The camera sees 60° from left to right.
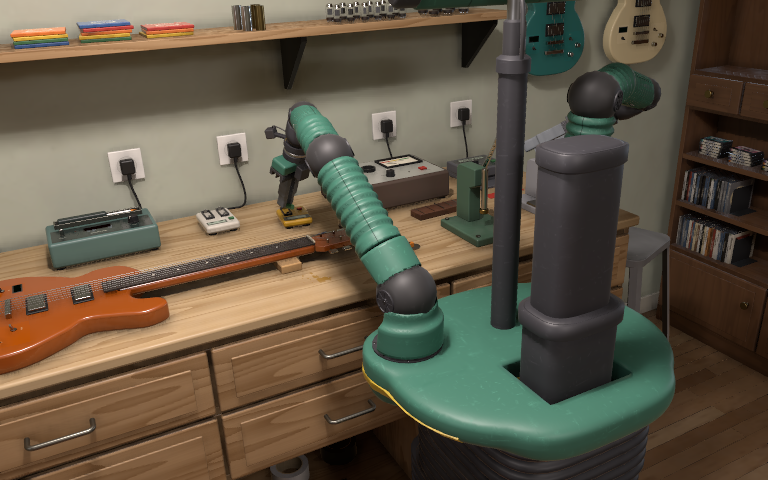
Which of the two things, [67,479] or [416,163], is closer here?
[67,479]

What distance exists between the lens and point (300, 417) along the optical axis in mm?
1472

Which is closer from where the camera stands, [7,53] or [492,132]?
[7,53]

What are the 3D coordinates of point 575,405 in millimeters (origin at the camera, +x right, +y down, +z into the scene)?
(305, 263, 1065)

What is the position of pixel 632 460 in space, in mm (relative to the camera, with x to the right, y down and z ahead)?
(442, 392, 1188)

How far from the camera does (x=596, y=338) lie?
1084 millimetres

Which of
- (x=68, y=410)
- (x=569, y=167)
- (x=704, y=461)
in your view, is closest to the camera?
(x=569, y=167)

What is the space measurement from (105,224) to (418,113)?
3.340 ft

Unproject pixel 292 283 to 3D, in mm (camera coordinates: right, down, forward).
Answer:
(-203, 96, 1483)

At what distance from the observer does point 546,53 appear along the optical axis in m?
2.234

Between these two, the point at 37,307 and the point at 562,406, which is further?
the point at 37,307

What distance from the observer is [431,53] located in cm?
211.5

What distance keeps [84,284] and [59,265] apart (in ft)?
0.741

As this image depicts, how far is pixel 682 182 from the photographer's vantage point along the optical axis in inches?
108.60

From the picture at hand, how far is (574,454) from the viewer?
1040 millimetres

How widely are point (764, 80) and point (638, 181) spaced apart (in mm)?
600

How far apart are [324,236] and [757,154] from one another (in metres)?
1.791

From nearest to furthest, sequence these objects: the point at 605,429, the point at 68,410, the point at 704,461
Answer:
the point at 605,429 < the point at 68,410 < the point at 704,461

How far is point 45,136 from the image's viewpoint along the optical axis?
66.16 inches

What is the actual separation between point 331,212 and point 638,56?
1352 mm

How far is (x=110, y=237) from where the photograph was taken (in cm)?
161.2

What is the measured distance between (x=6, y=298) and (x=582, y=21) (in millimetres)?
1980

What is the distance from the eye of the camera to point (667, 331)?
2.357 m
